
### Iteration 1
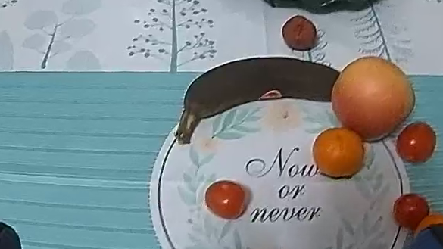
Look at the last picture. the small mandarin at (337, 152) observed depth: 33.4 cm.

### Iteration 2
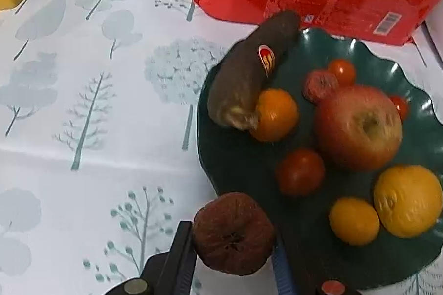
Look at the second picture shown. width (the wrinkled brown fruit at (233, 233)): 2.9 cm.
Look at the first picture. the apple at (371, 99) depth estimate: 32.9 cm.
